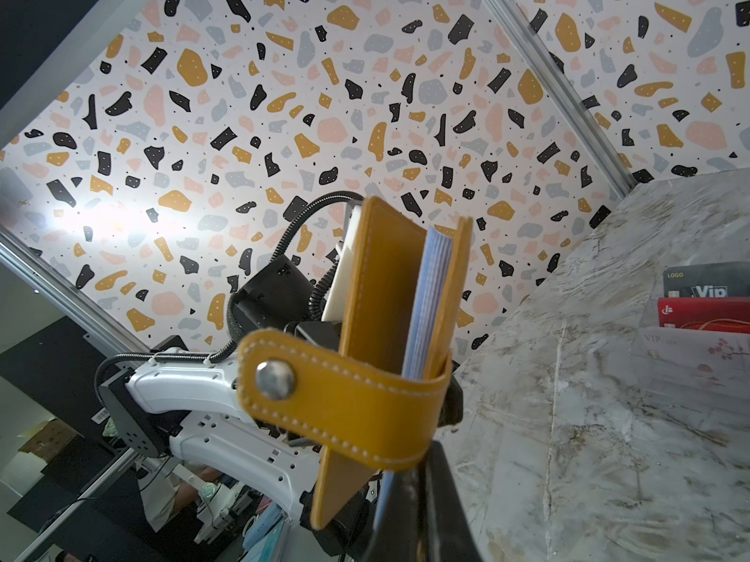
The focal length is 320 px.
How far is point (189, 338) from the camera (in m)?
0.697
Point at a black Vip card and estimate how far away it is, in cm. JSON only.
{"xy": [730, 277], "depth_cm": 29.9}
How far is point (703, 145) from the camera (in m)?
0.536
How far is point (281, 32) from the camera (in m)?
0.642
